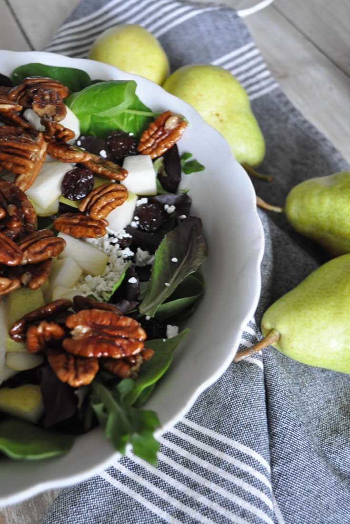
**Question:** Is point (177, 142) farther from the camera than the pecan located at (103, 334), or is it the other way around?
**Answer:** point (177, 142)

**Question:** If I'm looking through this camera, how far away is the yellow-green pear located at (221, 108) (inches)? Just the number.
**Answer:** 21.0

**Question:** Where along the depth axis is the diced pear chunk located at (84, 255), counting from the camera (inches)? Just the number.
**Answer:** 16.3

